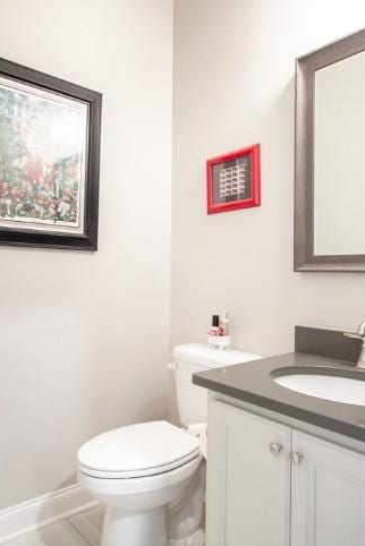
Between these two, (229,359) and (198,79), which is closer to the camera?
(229,359)

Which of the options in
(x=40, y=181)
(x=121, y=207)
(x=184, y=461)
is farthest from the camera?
(x=121, y=207)

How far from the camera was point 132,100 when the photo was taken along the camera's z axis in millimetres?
1888

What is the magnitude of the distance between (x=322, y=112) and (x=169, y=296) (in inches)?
44.8

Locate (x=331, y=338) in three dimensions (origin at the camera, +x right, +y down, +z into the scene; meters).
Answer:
(0.51, 0.23, 1.33)

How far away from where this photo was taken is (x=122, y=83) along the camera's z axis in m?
1.85

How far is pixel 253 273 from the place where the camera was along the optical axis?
163 centimetres

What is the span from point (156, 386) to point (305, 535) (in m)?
1.26

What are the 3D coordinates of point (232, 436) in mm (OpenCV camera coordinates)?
(129, 425, 987)

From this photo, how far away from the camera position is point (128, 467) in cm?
121

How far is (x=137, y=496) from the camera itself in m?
1.20

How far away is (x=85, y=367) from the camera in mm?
1736

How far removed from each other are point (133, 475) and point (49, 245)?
0.95 metres

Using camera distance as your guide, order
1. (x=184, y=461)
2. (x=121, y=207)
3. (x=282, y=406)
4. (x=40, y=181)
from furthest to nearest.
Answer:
(x=121, y=207)
(x=40, y=181)
(x=184, y=461)
(x=282, y=406)

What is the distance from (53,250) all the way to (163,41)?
1297mm

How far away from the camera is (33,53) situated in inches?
60.6

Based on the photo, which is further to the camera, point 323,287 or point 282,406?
point 323,287

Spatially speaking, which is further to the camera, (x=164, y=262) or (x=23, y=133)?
(x=164, y=262)

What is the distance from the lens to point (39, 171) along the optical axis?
1.55 meters

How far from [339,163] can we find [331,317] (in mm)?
541

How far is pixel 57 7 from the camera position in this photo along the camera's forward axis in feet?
5.28

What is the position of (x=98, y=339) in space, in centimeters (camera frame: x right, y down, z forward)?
(-40, 31, 178)

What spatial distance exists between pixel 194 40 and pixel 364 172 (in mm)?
1197
